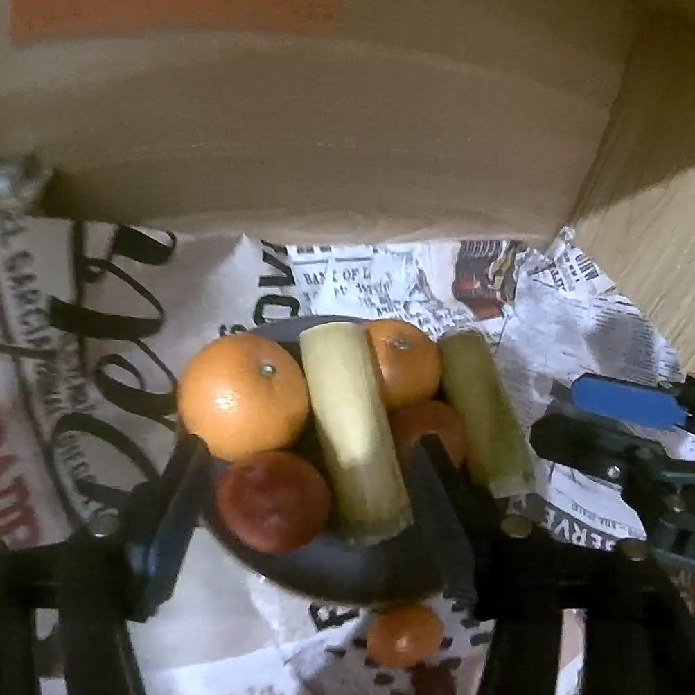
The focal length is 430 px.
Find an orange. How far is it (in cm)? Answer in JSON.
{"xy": [243, 389], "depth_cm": 19.0}
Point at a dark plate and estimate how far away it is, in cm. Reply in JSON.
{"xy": [328, 570], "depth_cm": 17.8}
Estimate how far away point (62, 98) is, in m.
0.197
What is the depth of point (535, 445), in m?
0.146
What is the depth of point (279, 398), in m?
0.198
